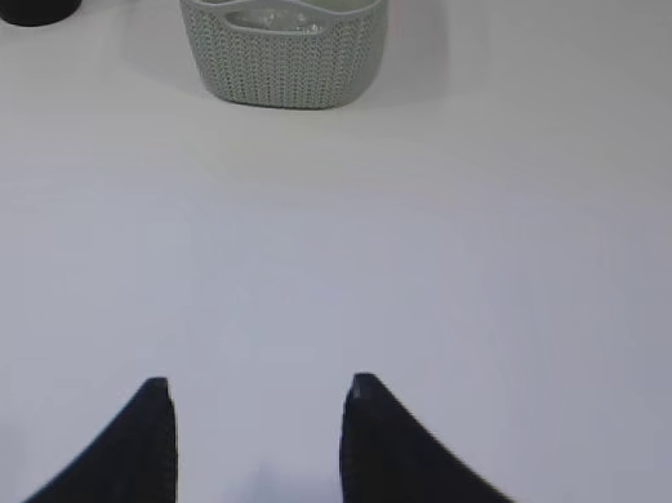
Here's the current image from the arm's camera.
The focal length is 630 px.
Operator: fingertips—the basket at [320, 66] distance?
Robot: 38.0 cm
